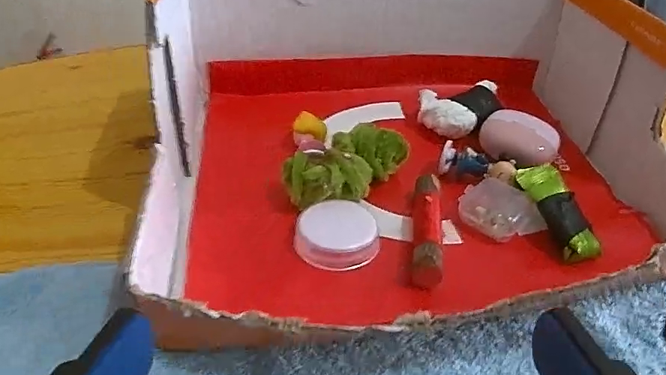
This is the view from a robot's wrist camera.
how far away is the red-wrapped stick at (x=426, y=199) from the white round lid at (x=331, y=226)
51 mm

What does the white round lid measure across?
37 mm

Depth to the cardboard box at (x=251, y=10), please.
286 mm

